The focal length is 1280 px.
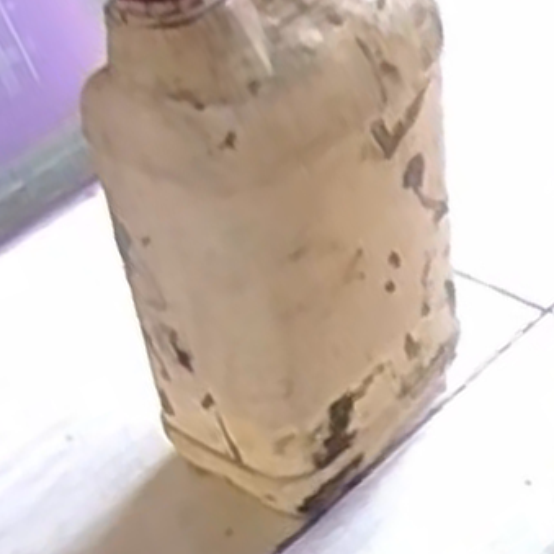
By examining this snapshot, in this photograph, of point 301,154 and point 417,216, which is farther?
point 417,216

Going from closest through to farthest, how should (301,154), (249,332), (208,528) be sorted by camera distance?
(301,154) → (249,332) → (208,528)

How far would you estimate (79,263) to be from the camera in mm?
986

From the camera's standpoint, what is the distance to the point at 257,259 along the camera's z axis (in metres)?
0.631

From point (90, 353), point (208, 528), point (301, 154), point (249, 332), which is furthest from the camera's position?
point (90, 353)

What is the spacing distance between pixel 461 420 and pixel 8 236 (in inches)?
16.40

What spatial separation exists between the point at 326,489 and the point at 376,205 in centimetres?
17.3

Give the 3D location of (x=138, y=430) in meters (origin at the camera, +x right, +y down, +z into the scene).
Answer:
(-0.087, 0.097, 0.810)

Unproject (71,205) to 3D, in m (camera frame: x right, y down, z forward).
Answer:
(-0.164, -0.057, 1.042)

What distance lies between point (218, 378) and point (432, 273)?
13.8 cm

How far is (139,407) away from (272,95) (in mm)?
287

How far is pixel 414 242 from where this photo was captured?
27.97 inches

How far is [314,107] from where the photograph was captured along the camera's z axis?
2.000 feet

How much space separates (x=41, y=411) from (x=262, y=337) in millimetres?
250

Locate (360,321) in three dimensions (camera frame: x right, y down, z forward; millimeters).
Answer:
(45, 24, 695)

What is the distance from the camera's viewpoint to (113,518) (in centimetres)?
76.5

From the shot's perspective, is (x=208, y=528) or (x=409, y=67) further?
(x=208, y=528)

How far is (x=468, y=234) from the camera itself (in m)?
1.638

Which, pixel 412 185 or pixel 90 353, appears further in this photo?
pixel 90 353

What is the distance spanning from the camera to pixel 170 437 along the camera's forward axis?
30.37 inches

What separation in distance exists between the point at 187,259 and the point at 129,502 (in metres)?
0.195

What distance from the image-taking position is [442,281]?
0.754m

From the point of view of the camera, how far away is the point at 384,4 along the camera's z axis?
65.0cm
